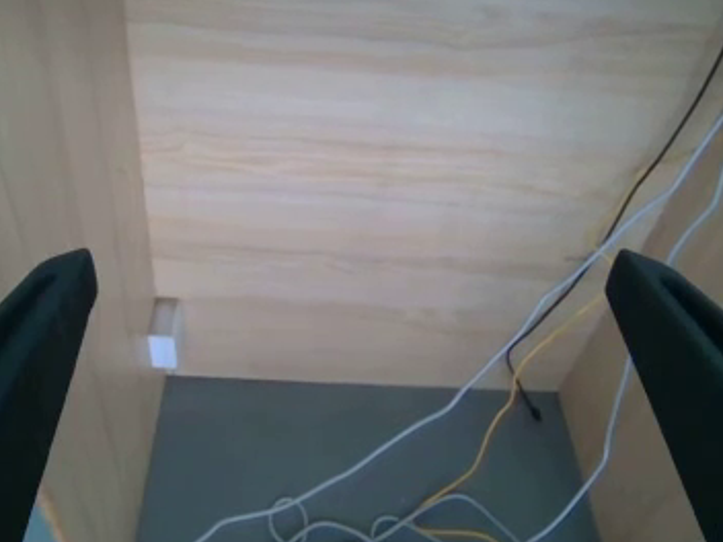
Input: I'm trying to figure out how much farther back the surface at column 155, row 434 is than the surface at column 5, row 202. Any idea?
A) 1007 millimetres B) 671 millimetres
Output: B)
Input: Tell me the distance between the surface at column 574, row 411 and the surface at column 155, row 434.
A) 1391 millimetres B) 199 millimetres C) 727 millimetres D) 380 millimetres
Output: C)
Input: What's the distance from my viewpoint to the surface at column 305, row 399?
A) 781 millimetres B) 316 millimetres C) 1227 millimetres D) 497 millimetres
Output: C)
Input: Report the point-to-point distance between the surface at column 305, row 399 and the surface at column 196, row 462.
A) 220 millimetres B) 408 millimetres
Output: A)
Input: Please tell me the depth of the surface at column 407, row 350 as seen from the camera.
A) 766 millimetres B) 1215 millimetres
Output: B)
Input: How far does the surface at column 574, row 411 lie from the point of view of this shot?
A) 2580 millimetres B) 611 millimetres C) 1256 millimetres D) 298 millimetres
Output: C)
